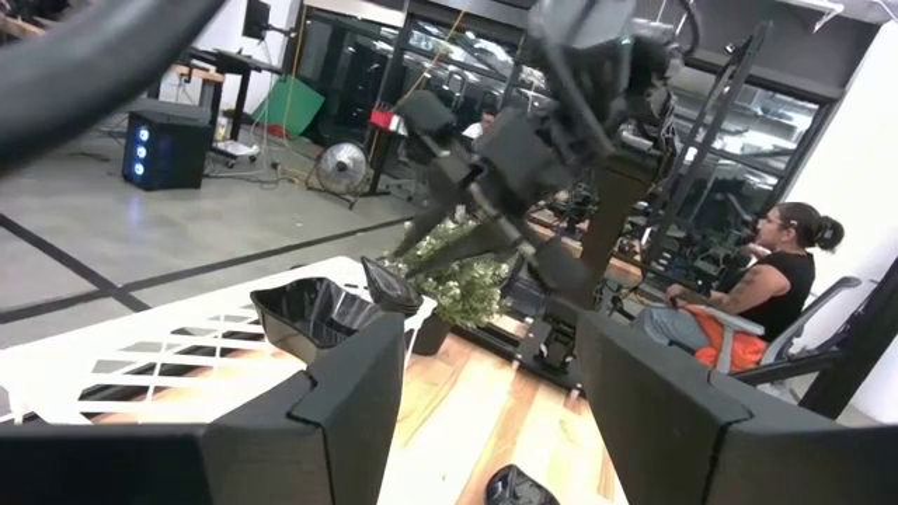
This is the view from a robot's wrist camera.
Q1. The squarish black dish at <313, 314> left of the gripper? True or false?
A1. True

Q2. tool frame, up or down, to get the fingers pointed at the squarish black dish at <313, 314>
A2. Down.

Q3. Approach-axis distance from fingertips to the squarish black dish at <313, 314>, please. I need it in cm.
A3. 24.6 centimeters.

